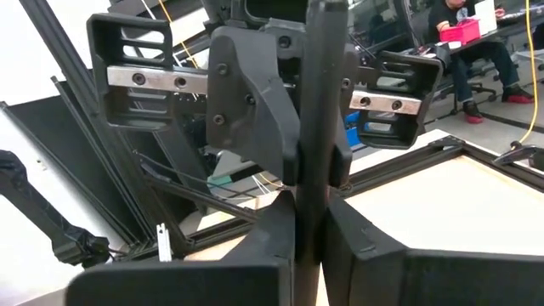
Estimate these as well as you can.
How far away does the spot at (96,137) sit from the point where this was shot?
Options: 173.0 cm | 121.5 cm | 59.9 cm | 85.3 cm
59.9 cm
How far away does the spot at (333,226) sit from the point where this was shot?
Options: 19.0 cm | 7.5 cm | 4.7 cm | 11.9 cm
7.5 cm
How far away does the spot at (315,222) sit from the point where this was shot?
Options: 8.3 cm | 25.1 cm | 14.4 cm
8.3 cm
How far away does the spot at (433,155) sit from the point where this was shot?
Options: 34.1 cm | 18.3 cm | 63.5 cm | 118.5 cm
63.5 cm
